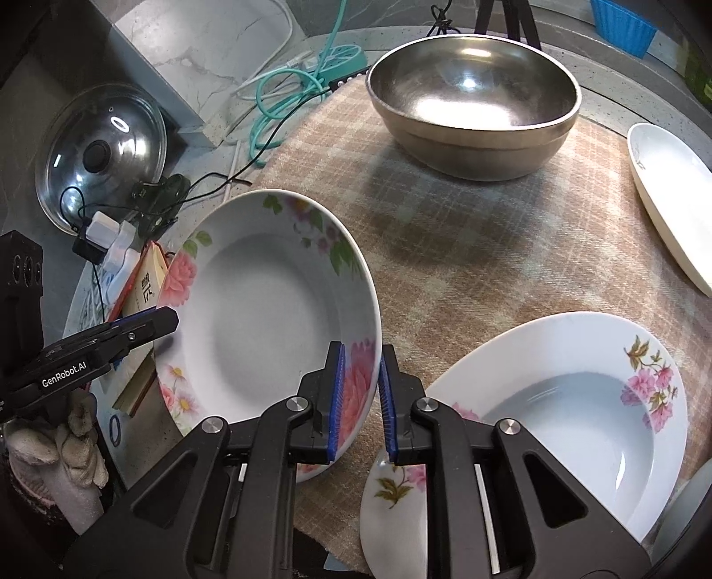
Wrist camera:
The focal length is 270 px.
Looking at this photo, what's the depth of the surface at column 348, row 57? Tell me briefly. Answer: Maybe 32.3 cm.
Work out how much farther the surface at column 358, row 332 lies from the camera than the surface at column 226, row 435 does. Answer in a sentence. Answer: The surface at column 358, row 332 is 6.3 cm farther back.
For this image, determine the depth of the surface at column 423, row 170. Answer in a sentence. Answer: The camera is 19.2 cm from the surface at column 423, row 170.
